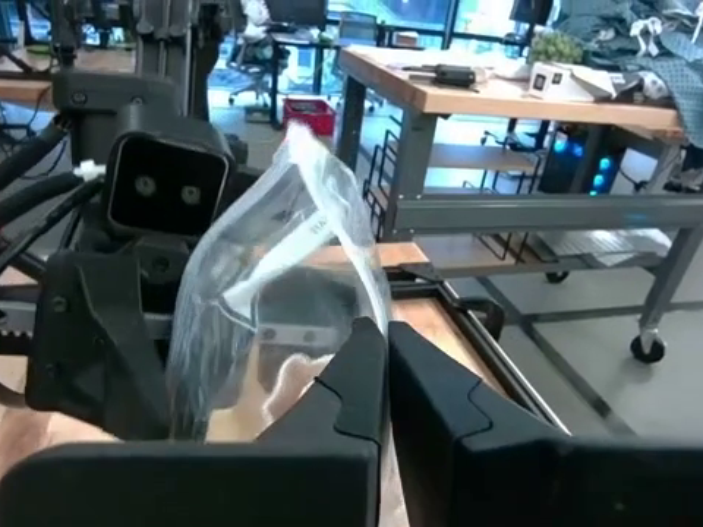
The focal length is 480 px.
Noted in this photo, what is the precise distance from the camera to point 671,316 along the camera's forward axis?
7.255ft

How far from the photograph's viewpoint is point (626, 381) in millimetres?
1776

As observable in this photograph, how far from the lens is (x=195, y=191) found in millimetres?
208

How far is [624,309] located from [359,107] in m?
1.540

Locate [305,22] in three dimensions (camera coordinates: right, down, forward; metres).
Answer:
(-0.435, -2.269, 4.435)

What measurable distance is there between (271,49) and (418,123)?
3.643m

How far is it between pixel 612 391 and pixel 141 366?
192.4 cm

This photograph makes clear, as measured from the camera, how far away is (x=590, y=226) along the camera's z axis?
1457mm

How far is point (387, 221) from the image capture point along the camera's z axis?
1.304 m

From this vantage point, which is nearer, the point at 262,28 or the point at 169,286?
the point at 169,286

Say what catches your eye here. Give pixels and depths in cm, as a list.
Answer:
- bag (264, 278): 12.9 cm

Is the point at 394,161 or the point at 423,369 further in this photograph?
the point at 394,161

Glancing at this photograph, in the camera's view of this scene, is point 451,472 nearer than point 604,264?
Yes

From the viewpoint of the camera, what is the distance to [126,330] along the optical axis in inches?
6.16

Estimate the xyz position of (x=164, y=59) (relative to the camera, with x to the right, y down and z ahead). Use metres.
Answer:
(-0.145, -0.159, 0.365)

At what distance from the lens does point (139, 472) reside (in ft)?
0.111

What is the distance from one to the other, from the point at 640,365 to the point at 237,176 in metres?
2.086

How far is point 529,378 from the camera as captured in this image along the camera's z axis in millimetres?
1736
